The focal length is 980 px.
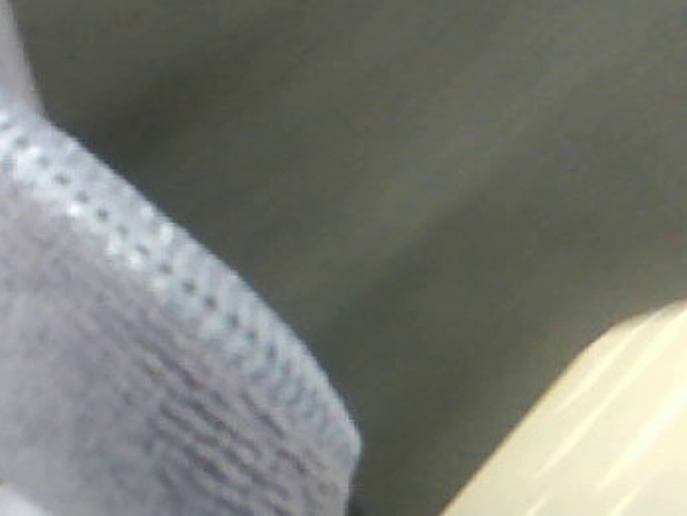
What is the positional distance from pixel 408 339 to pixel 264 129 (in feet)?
0.375

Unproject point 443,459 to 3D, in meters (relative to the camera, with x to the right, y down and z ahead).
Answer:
(0.044, 0.089, 0.439)

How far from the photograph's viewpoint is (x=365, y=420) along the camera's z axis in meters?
0.431

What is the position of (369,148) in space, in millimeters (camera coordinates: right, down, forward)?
(12, -50, 454)

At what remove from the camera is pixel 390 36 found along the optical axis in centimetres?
46.8

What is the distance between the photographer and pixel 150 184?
41.8 centimetres

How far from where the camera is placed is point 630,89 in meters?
0.505

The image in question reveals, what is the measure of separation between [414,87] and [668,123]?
0.135m

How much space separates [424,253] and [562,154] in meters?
0.089

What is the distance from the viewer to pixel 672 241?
1.633ft

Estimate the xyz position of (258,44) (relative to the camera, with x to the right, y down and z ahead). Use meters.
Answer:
(-0.038, -0.097, 0.446)

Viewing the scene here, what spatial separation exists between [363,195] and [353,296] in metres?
0.047

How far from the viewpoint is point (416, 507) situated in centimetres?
43.1

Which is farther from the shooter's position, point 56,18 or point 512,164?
point 512,164

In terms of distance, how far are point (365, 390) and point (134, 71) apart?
172 mm

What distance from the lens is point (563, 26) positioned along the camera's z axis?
1.637 feet

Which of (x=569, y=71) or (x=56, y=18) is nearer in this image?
(x=56, y=18)

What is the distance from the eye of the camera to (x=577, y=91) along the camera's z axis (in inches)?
19.49

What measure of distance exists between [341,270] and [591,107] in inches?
6.14

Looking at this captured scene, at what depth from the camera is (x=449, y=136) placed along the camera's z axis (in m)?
0.469

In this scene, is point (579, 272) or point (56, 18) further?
point (579, 272)
